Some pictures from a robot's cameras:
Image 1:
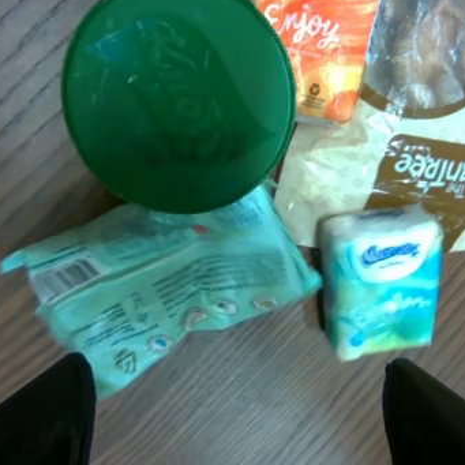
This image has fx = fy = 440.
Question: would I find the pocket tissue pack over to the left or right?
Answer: right

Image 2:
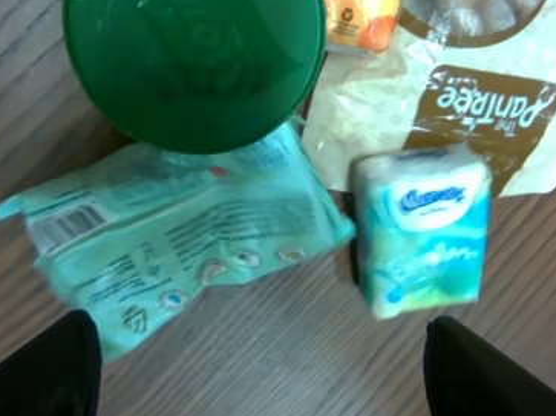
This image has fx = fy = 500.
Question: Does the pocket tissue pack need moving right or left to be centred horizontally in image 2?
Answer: left

